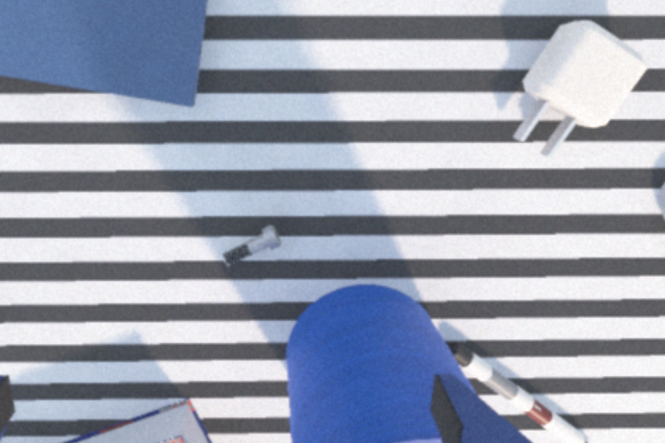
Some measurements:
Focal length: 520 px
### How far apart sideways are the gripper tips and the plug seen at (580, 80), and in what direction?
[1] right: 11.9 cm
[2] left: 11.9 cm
1

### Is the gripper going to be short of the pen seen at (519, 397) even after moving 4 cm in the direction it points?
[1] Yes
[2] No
1

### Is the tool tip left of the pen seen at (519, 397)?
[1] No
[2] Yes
2

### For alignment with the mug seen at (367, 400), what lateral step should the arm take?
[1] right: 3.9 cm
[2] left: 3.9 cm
1

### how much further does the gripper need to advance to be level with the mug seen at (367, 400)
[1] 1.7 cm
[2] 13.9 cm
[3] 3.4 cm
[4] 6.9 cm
1

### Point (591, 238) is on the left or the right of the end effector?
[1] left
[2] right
2

